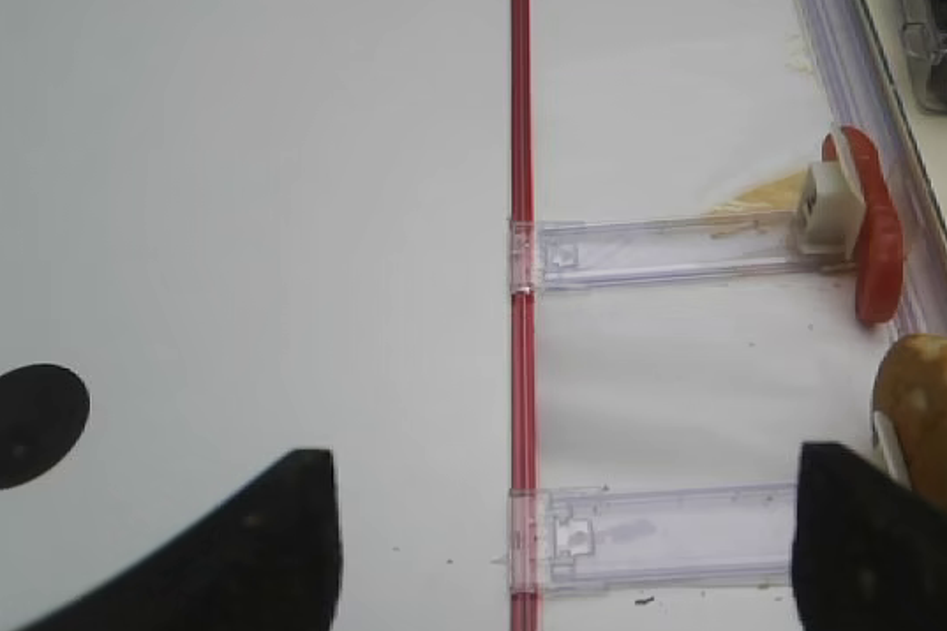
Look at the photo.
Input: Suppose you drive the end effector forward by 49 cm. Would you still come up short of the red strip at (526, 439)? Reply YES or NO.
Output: NO
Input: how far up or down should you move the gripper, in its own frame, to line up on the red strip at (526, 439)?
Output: Move 11.2 cm down.
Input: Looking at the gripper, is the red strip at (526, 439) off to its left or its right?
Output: From what I can see, left.
